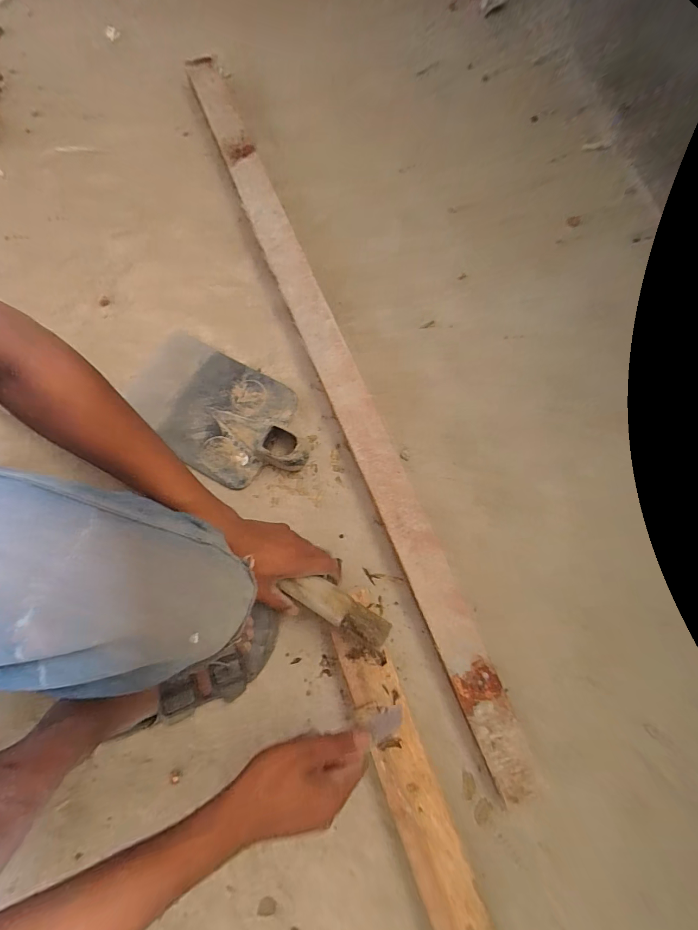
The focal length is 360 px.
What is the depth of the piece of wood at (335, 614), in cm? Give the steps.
Edge pixels: (283, 580), (383, 645)
Actual size ≈ 13.8 cm
Size in the image = √((383 - 283)² + (645 - 580)²) = 119 px
Distance from the camera = focal length · actual size / size in the image = 360 · 13.8 / 119 = 41.7 cm
